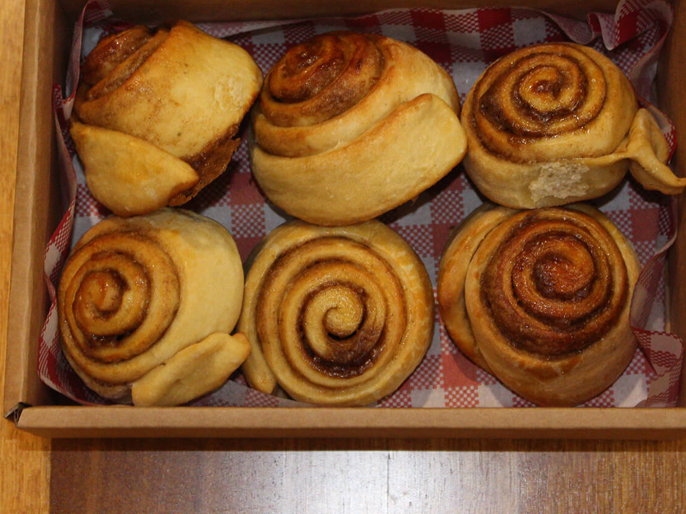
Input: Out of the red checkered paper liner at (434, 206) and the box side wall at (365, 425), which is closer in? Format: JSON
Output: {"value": "box side wall"}
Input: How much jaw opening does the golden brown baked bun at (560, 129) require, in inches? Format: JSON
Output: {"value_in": 3.2}
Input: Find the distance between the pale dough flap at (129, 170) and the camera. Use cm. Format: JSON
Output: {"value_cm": 49.3}
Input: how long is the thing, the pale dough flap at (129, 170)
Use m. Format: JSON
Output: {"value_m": 0.048}
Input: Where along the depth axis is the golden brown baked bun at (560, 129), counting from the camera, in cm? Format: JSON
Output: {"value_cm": 50.1}
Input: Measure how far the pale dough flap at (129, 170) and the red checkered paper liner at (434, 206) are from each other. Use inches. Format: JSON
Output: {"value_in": 5.5}
